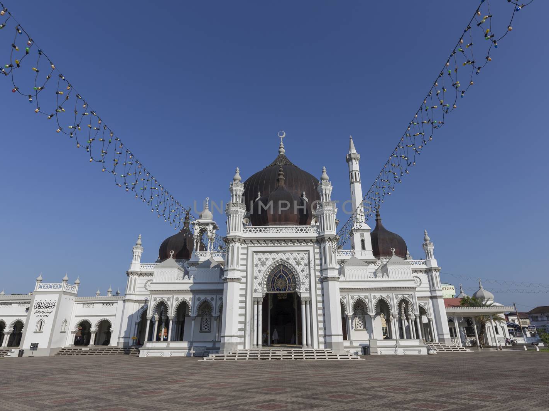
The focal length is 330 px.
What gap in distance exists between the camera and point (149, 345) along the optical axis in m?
24.4

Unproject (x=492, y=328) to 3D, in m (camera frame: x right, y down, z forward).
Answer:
(25.34, 14.34, 38.31)

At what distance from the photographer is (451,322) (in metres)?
40.0

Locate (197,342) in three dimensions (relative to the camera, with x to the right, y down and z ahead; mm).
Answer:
(-5698, 10245, 24987)

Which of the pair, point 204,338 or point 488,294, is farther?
point 488,294

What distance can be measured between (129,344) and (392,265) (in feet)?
85.1

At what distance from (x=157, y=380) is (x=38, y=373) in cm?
732

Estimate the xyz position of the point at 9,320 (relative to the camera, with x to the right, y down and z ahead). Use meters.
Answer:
(-26.16, 11.39, 33.57)

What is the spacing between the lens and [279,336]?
93.7ft

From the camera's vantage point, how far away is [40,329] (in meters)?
30.9

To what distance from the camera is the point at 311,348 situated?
21570 mm

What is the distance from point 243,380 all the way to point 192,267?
700 inches

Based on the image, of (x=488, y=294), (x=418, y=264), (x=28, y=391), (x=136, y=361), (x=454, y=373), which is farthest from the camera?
(x=488, y=294)

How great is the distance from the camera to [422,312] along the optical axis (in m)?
31.0

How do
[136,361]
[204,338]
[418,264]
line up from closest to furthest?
[136,361]
[204,338]
[418,264]

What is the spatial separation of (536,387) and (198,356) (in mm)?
20208

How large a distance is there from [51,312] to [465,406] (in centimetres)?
3552

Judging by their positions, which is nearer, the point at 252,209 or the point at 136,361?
the point at 136,361

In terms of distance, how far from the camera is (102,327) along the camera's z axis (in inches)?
1474

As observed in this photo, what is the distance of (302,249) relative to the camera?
949 inches

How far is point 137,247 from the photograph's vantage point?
116ft

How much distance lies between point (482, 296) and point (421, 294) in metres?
17.2

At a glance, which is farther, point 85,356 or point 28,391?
point 85,356
